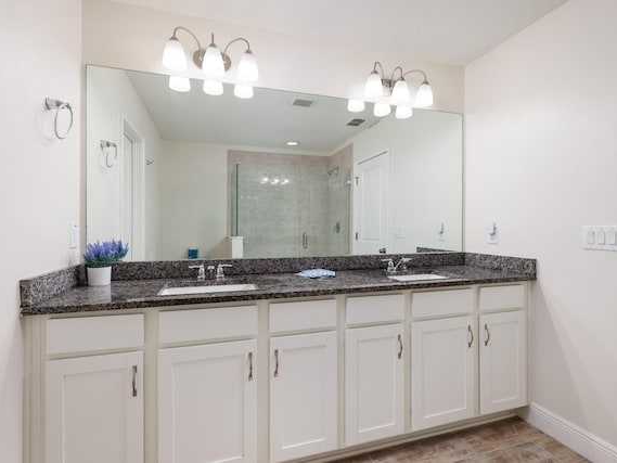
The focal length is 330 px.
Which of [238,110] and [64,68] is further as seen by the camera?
[238,110]

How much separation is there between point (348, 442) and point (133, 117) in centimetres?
208

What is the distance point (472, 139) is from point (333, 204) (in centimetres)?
114

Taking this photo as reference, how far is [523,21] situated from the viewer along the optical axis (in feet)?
6.22

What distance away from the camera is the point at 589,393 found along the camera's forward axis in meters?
1.66

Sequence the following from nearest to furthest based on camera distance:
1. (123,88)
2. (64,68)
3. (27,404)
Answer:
1. (27,404)
2. (64,68)
3. (123,88)

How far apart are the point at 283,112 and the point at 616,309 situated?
80.7 inches

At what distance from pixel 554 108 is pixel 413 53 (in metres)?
0.96

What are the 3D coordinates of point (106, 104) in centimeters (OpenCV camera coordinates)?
(-109, -69, 177)

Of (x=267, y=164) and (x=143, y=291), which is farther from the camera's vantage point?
(x=267, y=164)

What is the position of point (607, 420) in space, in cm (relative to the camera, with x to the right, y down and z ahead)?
(145, 91, 157)

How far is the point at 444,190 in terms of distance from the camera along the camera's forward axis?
245cm

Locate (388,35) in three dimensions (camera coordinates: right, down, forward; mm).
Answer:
(501, -1226, 2038)

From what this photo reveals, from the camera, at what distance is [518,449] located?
1.73m

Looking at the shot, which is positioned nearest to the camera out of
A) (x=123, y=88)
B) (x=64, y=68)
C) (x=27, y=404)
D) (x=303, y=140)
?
(x=27, y=404)

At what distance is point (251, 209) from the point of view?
2060 mm

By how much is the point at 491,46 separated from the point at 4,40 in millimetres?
2540

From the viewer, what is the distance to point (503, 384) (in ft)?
6.26

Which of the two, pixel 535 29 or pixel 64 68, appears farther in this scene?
pixel 535 29

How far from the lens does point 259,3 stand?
1.76 m

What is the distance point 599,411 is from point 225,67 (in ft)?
8.83

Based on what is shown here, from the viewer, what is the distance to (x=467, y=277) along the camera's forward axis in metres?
1.92

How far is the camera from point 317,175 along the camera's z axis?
2183 mm
